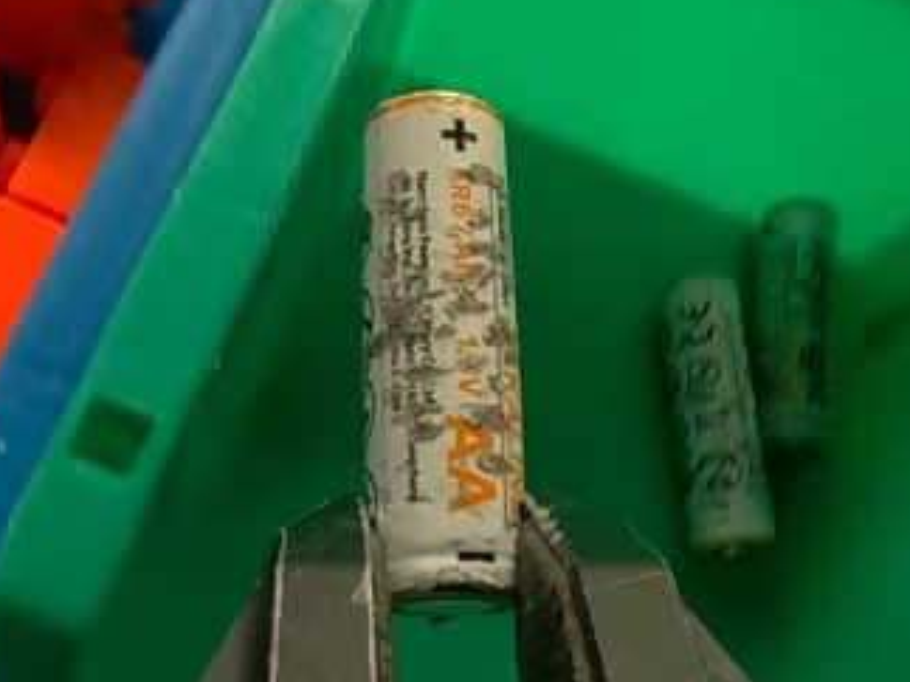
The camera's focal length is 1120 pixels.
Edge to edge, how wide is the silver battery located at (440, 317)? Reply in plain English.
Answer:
The silver battery located at (440, 317) is approximately 1.4 centimetres in width.
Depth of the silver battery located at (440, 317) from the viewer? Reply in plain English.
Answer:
Along the camera's viewing axis, the silver battery located at (440, 317) is 10.5 centimetres out.
